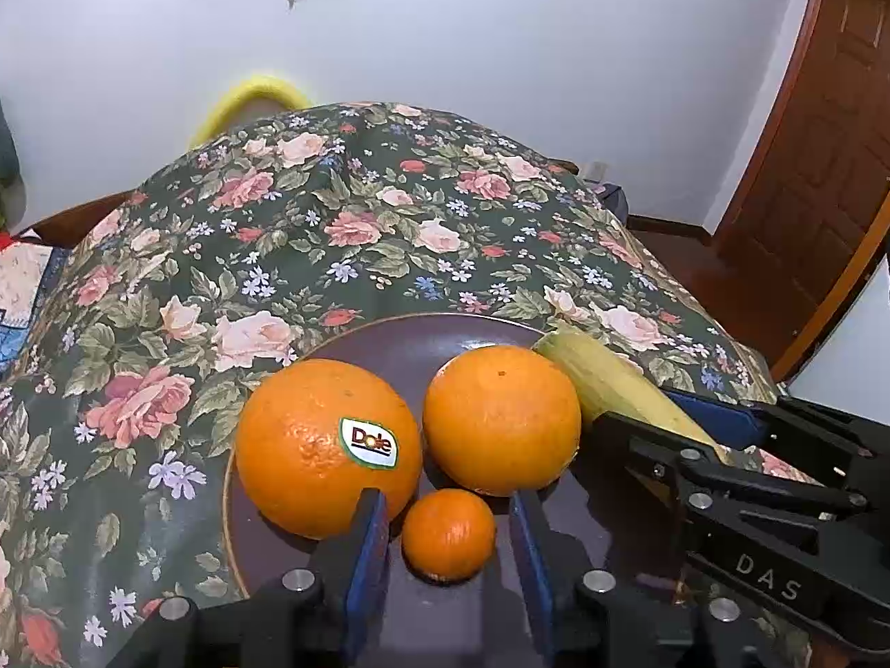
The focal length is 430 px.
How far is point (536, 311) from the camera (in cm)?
27.2
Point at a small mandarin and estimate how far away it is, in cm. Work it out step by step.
Pixel: (449, 533)
Edges: (400, 536), (495, 536)
Apparent span = 495 − 400 = 95 px
True span ≈ 3.3 cm
Depth = focal length × true span ÷ apparent span = 430 × 3.3 ÷ 95 = 14.9 cm
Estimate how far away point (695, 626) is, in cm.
6.3
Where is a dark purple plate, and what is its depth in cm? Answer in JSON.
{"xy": [437, 646], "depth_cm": 13.1}
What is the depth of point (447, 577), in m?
0.14
